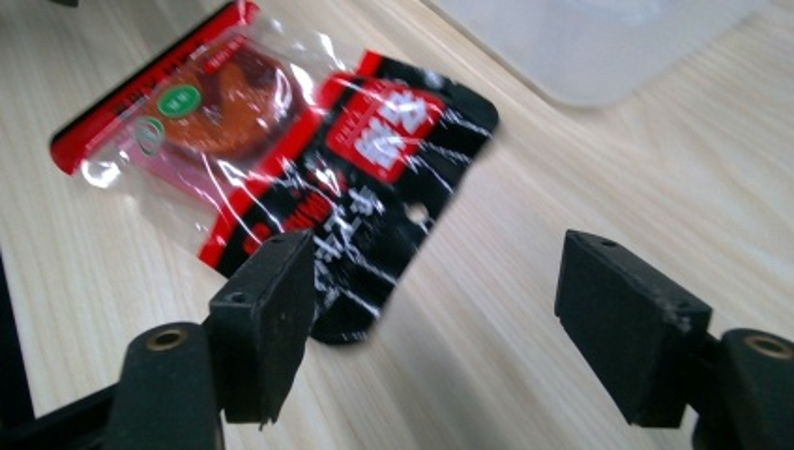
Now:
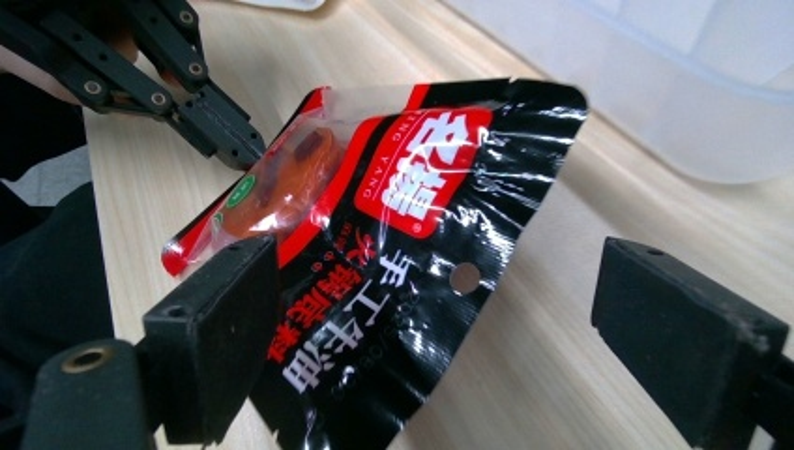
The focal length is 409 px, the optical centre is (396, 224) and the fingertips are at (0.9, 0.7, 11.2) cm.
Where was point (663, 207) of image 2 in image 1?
[538, 126]
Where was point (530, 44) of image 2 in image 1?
out of view
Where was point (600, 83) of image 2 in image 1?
[491, 22]
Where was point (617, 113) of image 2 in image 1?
[503, 48]
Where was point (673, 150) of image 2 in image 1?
[545, 80]
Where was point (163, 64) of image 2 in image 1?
out of view
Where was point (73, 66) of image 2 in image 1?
out of view
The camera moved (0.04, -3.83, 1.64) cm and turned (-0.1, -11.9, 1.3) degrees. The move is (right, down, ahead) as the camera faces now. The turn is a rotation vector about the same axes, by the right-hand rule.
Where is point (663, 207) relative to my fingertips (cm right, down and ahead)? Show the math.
Match in image 1: (538, 126)
Lens distortion: small
Without the rotation = (538, 126) rotated by (0.1, 11.9, -1.3) degrees = (640, 111)
Shift in y = 111 - 207 = -96 px
Pixels from centre = 111 - 224 = -113 px
Depth = (focal length * move down - pixels from centre * move ahead) / shift = (409 * (-3.83) - (-113) * 1.64) / (-96) = (-1566.47 - (-185.32)) / (-96) = -1381.15 / (-96) = 14.4 cm
Right of the camera = (x - centre x) * depth / focal length = (663 - 396) * 14.4 / 409 = 9.4 cm
Down from the camera = (y - centre y) * depth / focal length = (207 - 224) * 14.4 / 409 = -0.6 cm
Offset = (right, down, depth) - fingertips = (9.4, -0.6, 14.4) - (0.9, 0.7, 11.2) = (8.5, -1.3, 3.2) cm
Between the fingers? no
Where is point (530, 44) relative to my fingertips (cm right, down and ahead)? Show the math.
Match in image 1: out of view, so can't triangulate
Depth ≈ 17.6 cm
Right of the camera ≈ 5.8 cm
Down from the camera ≈ -7.9 cm
Offset = (right, down, depth) - fingertips = (5.8, -7.9, 17.6) - (0.9, 0.7, 11.2) = (4.9, -8.6, 6.4) cm
Between the fingers? no
